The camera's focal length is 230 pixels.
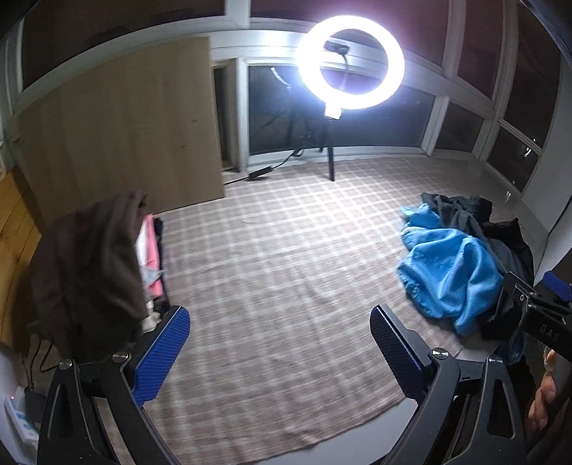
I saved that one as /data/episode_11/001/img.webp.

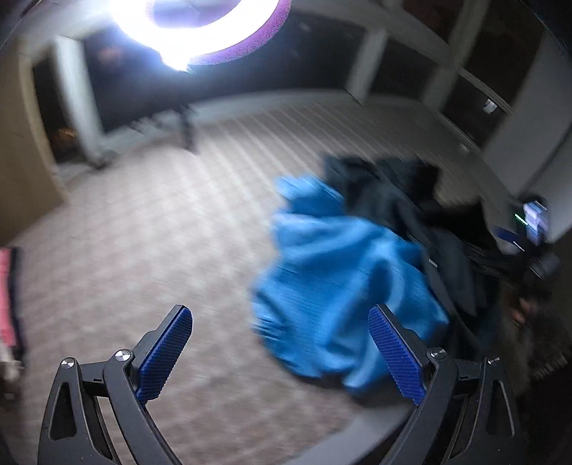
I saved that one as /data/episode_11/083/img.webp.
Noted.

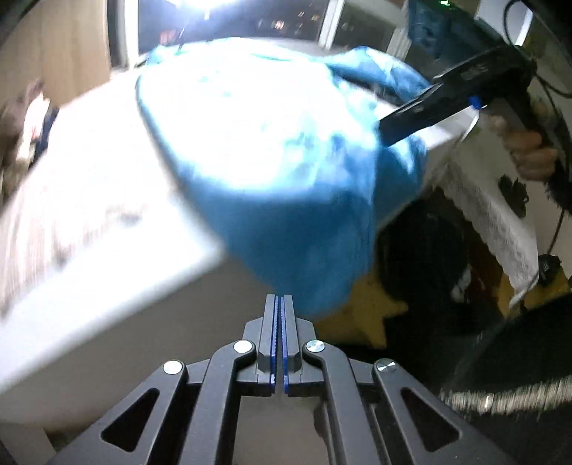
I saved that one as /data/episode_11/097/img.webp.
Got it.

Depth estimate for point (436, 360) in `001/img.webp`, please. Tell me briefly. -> Roughly 57 millimeters.
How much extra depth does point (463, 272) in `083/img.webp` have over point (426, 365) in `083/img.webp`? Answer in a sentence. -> Depth difference is 190 millimeters.
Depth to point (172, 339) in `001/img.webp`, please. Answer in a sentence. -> Point (172, 339) in `001/img.webp` sits about 82 millimeters away.
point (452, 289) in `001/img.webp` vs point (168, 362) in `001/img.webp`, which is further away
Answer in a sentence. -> Point (452, 289) in `001/img.webp` is the more distant one.
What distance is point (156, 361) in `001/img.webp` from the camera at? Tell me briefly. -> Looks like 67 millimeters.
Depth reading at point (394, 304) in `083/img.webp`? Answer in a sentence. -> I'd estimate 233 millimeters.
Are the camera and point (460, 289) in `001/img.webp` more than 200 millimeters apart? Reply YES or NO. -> YES
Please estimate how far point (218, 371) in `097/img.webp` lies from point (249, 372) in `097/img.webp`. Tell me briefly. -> roughly 11 millimeters
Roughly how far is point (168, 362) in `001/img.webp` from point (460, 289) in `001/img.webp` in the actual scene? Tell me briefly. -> Approximately 517 millimeters.
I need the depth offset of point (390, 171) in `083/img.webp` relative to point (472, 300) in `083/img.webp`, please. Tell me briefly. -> 169 millimeters behind.
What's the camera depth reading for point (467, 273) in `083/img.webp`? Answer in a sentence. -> Point (467, 273) in `083/img.webp` sits about 243 millimeters away.
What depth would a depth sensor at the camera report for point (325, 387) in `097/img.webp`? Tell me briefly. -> Roughly 57 millimeters from the viewpoint.
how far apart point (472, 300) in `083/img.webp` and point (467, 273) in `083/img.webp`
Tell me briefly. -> Straight line: 42 millimeters.
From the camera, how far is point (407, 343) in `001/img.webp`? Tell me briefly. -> 70 millimeters from the camera.
